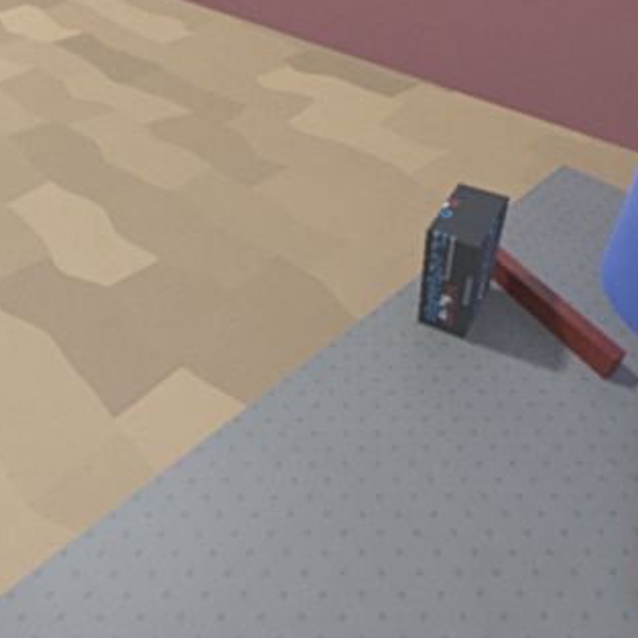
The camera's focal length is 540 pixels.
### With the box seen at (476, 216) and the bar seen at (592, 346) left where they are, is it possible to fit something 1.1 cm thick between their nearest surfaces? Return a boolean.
False

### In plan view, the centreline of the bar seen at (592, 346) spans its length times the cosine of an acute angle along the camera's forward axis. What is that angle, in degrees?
Approx. 24 deg

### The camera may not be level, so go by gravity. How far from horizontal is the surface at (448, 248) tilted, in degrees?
Approx. 89 deg

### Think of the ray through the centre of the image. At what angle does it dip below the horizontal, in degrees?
Approx. 49 deg

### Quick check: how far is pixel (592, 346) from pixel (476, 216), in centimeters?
Approx. 8.1 cm

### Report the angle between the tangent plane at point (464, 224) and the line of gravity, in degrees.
Approx. 90 deg

